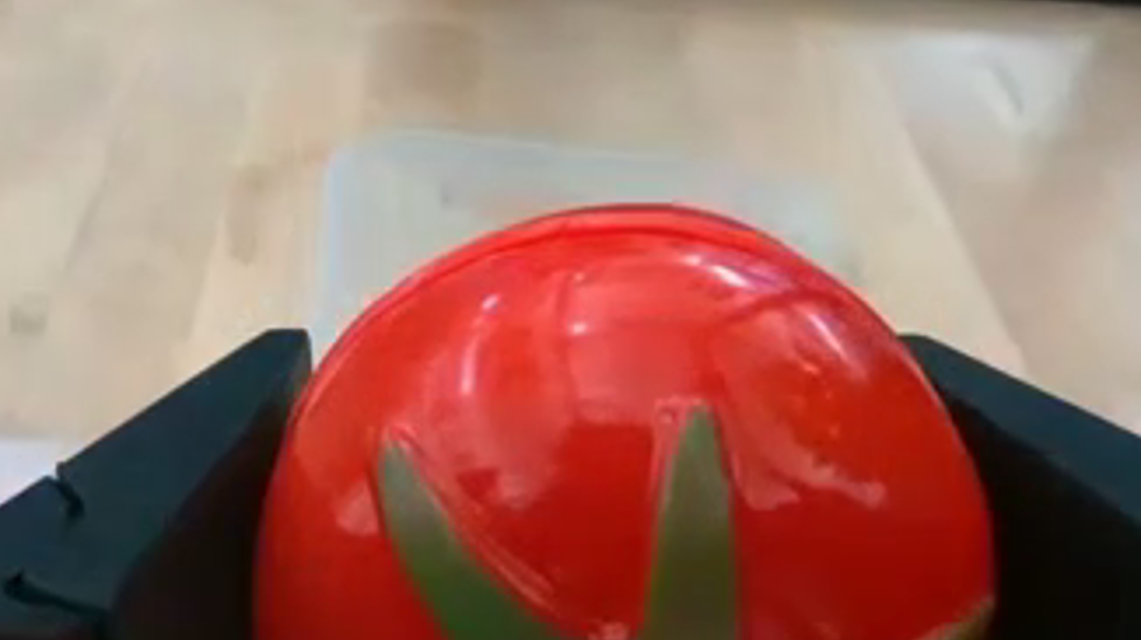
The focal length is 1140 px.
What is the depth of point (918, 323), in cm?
39.7
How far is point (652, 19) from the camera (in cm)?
54.1
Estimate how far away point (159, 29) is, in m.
0.493
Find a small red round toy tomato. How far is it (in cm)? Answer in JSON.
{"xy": [624, 561], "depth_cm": 6.6}
